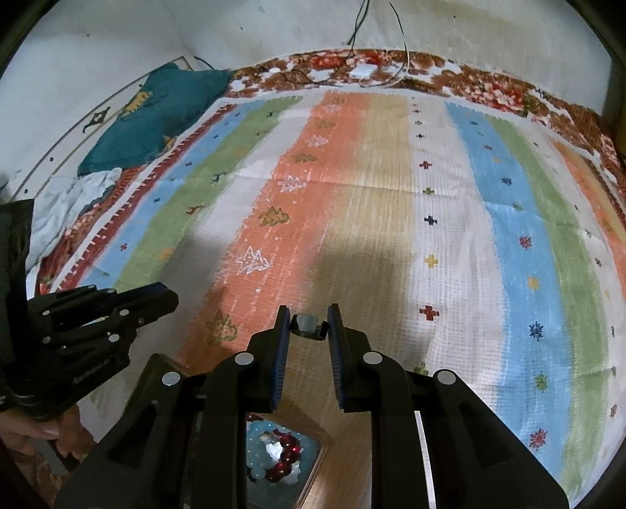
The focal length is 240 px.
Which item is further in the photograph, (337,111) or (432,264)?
(337,111)

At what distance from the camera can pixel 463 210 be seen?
25.8 centimetres

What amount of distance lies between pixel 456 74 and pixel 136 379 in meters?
1.06

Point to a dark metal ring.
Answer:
[308, 326]

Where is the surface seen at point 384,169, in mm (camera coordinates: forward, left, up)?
(326, -106, 128)

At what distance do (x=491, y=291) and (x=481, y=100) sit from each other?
2.142ft

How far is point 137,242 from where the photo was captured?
0.32 meters

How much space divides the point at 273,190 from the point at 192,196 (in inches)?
5.90

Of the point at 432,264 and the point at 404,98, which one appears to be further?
the point at 404,98

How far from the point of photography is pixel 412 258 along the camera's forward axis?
0.24 metres

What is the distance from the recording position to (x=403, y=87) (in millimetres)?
529

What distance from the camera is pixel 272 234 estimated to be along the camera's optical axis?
0.28m

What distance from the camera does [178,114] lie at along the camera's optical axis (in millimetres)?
561

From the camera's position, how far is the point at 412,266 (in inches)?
9.06

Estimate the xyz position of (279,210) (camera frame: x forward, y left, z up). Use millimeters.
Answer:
(307, 43, 60)

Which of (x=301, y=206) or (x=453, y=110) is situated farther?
(x=453, y=110)

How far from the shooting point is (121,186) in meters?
0.47

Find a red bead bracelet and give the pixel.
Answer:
(285, 454)

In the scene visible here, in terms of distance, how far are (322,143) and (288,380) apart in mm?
371

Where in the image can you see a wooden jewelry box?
(313, 470)
